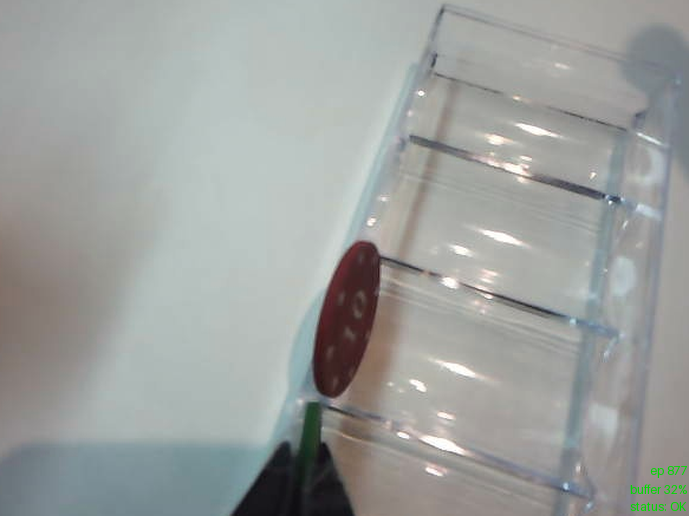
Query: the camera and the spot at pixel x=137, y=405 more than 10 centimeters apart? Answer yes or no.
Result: Yes.
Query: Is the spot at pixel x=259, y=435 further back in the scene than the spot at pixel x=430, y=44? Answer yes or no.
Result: No.
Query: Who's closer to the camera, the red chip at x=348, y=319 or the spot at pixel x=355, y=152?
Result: red chip at x=348, y=319
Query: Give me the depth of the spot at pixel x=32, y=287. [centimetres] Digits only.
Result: 15.3
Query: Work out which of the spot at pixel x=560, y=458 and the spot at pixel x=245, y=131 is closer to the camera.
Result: spot at pixel x=560, y=458
